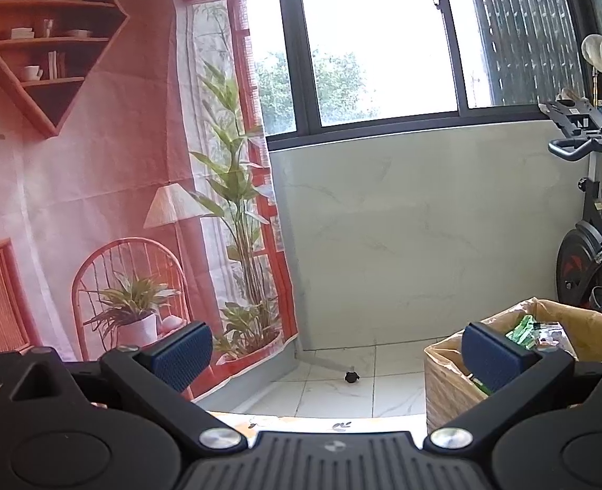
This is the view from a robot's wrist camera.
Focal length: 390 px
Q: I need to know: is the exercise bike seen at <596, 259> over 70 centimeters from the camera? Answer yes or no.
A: Yes.
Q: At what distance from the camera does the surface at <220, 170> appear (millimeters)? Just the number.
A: 1350
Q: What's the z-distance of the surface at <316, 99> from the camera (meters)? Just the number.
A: 1.760
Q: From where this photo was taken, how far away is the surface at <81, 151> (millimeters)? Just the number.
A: 957
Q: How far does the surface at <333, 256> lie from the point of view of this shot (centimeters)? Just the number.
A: 176.9
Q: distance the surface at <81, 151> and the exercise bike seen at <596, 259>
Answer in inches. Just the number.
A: 65.6
